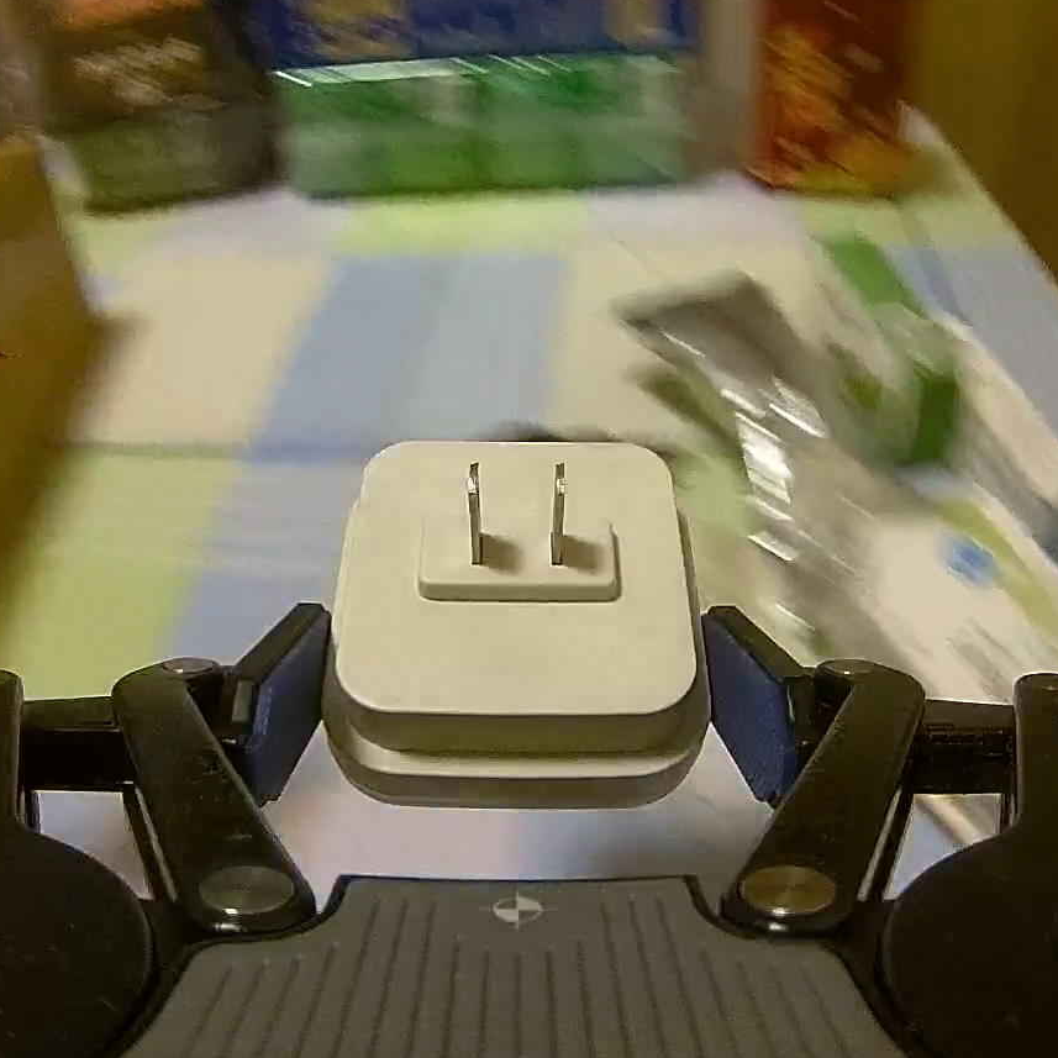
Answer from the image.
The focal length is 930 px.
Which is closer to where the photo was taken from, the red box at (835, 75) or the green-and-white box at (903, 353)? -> The green-and-white box.
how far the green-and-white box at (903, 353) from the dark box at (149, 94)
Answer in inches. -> 19.9 in.
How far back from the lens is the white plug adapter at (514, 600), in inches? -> 5.1 in.
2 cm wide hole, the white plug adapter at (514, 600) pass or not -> No.
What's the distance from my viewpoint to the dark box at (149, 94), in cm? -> 57.8 cm.
